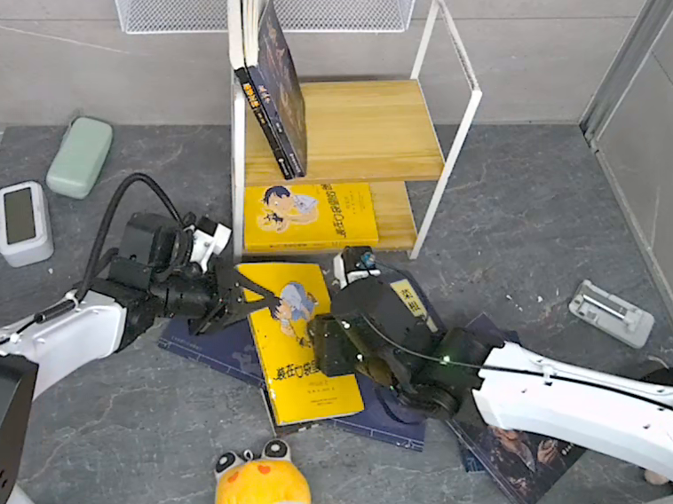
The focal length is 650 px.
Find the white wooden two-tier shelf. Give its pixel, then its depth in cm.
(379, 133), 93.6 cm
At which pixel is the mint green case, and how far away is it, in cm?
(78, 160), 115.4 cm
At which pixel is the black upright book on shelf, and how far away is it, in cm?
(258, 36), 76.3 cm
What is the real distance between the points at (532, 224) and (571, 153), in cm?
20.3
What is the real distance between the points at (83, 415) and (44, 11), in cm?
64.5
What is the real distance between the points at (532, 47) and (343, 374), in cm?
71.8
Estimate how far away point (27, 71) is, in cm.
116.5
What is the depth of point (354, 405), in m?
0.849
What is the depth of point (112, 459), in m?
0.846
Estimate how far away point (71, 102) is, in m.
1.232
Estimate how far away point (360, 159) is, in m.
0.908
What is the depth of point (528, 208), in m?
1.118
